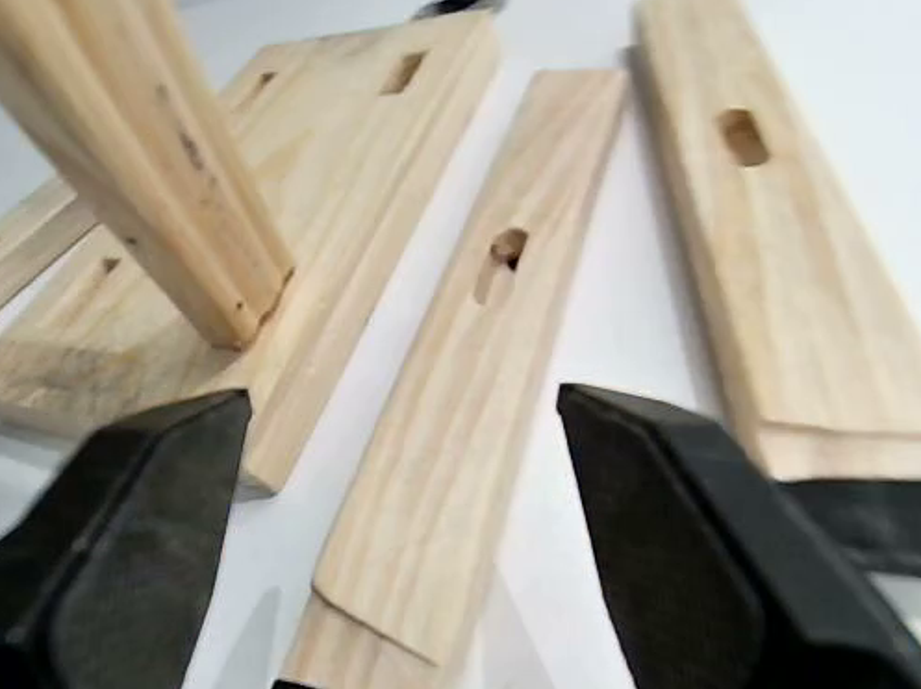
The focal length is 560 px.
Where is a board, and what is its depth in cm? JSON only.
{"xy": [838, 393], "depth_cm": 12.2}
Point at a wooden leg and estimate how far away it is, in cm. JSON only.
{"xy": [50, 2], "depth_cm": 9.8}
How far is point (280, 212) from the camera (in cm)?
21.6
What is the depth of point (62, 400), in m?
0.187
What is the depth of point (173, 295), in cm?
15.7
